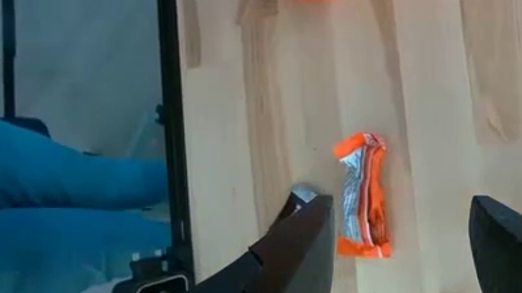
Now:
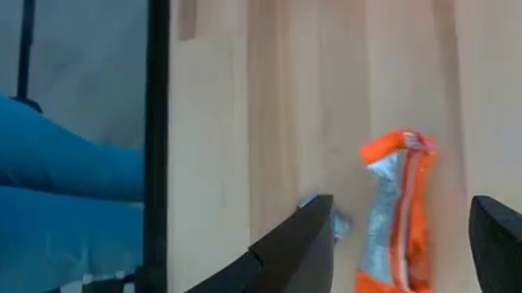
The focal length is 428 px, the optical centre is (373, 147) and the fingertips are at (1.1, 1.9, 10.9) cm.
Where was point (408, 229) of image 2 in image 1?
[370, 201]
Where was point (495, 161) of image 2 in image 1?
[429, 150]
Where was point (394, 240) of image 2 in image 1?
[360, 210]
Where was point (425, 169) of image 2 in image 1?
[379, 159]
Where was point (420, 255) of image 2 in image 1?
[379, 219]
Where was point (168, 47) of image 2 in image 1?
[179, 73]
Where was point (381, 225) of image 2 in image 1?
[351, 201]
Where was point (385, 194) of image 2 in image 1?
[353, 178]
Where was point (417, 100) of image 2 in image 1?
[373, 109]
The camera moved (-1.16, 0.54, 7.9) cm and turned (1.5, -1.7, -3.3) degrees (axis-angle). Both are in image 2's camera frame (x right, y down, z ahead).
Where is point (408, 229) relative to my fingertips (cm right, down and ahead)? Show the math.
In image 1: (370, 201)
Lens distortion: small
Corrected for the turn = (370, 201) rotated by (-1.5, 1.7, 3.3) degrees = (379, 213)
Disparity in x = 379 - 408 = -29 px
Pixels from centre = 379 - 373 = 6 px
Depth = (focal length * move right - pixels from centre * move ahead) / disparity = (428 * (-1.16) - 6 * 7.9) / (-29) = (-496.48 - 47.4) / (-29) = -543.88 / (-29) = 18.8 cm
Right of the camera = (x - centre x) * depth / focal length = (408 - 373) * 18.8 / 428 = 1.5 cm
Down from the camera = (y - centre y) * depth / focal length = (229 - 147) * 18.8 / 428 = 3.6 cm
From the fingertips = (right, down, depth) - fingertips = (1.5, 3.6, 18.8) - (1.1, 1.9, 10.9) = (0.4, 1.7, 7.9) cm
Between the fingers? no
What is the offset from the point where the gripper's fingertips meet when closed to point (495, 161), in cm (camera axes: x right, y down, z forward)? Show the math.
In image 1: (429, 150)
Lens distortion: small
Corrected for the turn = (429, 150) rotated by (-1.5, 1.7, 3.3) degrees = (441, 165)
Disparity in x = 441 - 495 = -54 px
Pixels from centre = 441 - 373 = 68 px
Depth = (focal length * move right - pixels from centre * move ahead) / disparity = (428 * (-1.16) - 68 * 7.9) / (-54) = (-496.48 - 537.2) / (-54) = -1033.68 / (-54) = 19.1 cm
Right of the camera = (x - centre x) * depth / focal length = (495 - 373) * 19.1 / 428 = 5.4 cm
Down from the camera = (y - centre y) * depth / focal length = (161 - 147) * 19.1 / 428 = 0.6 cm
From the fingertips = (right, down, depth) - fingertips = (5.4, 0.6, 19.1) - (1.1, 1.9, 10.9) = (4.3, -1.3, 8.2) cm
Between the fingers? no
